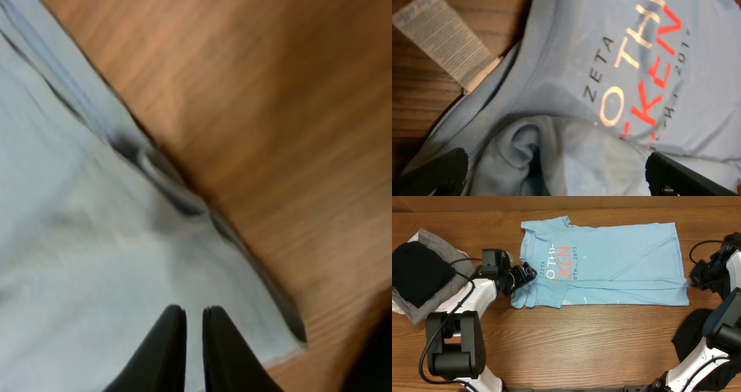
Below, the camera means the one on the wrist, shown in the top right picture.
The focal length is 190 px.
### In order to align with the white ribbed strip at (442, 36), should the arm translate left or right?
left

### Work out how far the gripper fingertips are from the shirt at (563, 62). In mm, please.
77 mm

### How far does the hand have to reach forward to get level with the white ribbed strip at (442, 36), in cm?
3.5 cm

